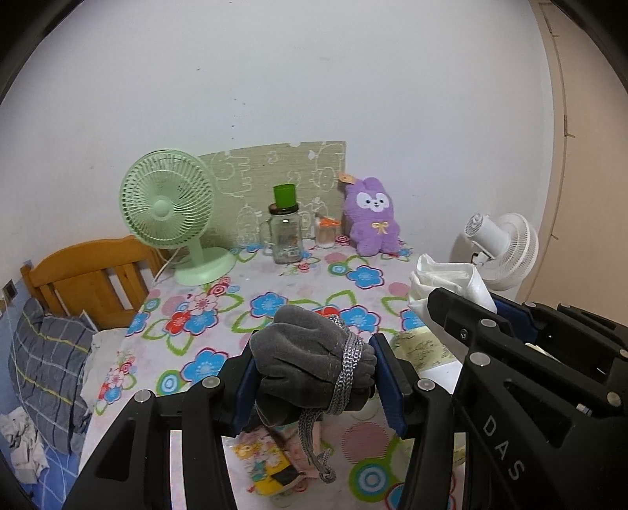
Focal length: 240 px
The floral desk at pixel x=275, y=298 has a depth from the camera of 47.6 cm.
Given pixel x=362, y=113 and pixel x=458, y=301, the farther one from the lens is pixel x=362, y=113.
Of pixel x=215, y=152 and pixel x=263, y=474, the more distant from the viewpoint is pixel x=215, y=152.
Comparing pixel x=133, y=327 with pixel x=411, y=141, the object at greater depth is pixel x=411, y=141.
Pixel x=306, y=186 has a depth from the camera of 63.9 cm.
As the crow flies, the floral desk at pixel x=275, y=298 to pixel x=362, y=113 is 53.5 cm.
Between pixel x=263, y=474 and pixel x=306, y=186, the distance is 64.4 cm.
